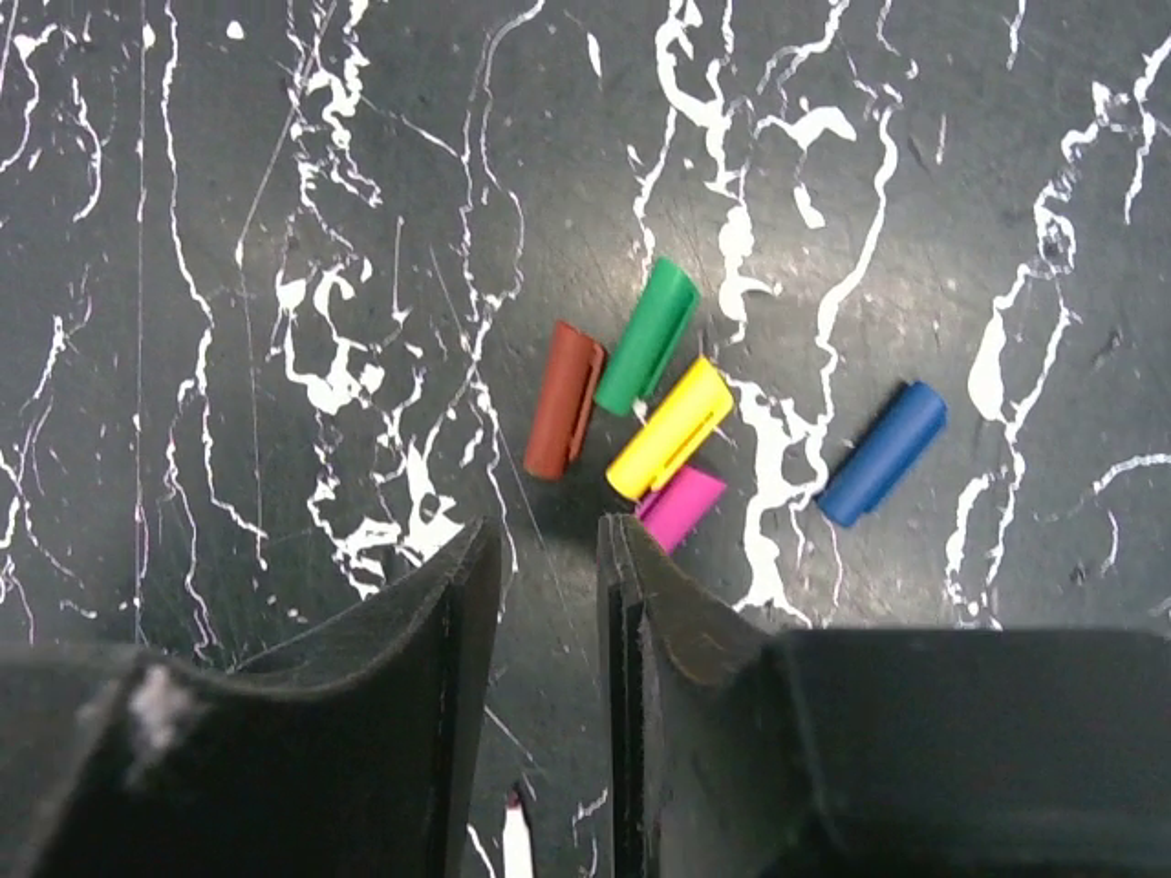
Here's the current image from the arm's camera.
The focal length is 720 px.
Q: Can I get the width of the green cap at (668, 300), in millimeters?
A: 15 millimeters
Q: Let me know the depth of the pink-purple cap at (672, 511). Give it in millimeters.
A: About 195 millimeters from the camera.
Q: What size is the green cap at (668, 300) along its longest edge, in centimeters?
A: Somewhere around 4.1 centimeters.
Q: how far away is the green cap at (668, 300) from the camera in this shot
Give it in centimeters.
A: Maybe 18.5 centimeters.
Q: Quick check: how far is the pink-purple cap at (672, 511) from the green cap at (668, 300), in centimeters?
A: I'd say 5.6 centimeters.
